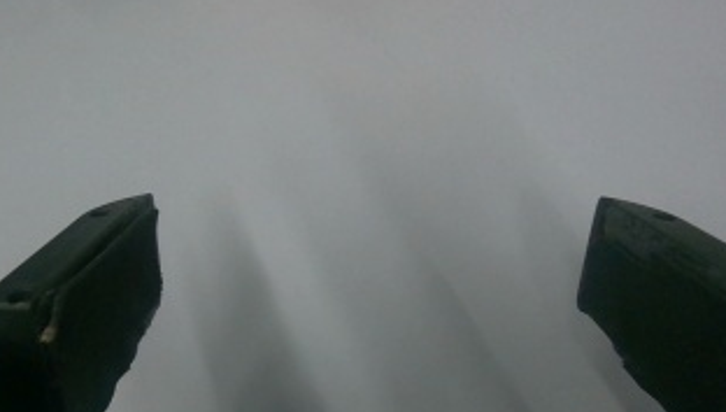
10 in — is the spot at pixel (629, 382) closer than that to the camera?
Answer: Yes
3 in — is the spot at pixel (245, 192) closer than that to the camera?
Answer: No
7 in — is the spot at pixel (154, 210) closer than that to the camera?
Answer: Yes
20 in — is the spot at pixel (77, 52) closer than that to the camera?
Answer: Yes
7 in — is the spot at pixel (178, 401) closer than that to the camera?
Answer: Yes
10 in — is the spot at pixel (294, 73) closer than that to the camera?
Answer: Yes
